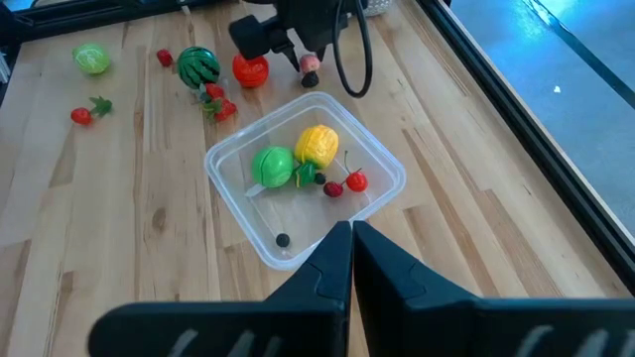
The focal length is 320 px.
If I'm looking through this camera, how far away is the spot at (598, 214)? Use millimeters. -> about 357 mm
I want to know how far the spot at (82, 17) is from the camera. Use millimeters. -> about 593 mm
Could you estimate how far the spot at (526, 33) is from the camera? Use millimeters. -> about 1866 mm
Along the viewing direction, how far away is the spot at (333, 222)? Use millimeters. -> about 381 mm
